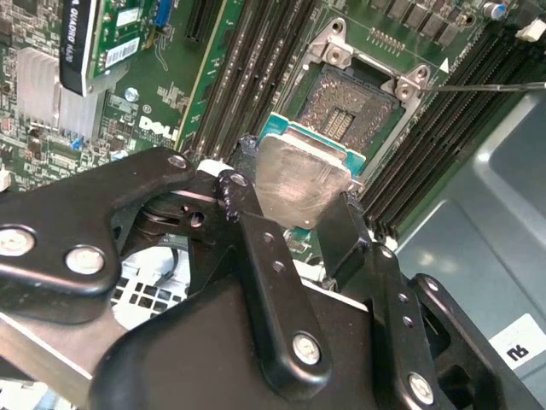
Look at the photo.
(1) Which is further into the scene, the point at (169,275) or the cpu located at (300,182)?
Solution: the point at (169,275)
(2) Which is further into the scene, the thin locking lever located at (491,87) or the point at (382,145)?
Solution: the point at (382,145)
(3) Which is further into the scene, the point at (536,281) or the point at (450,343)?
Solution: the point at (536,281)
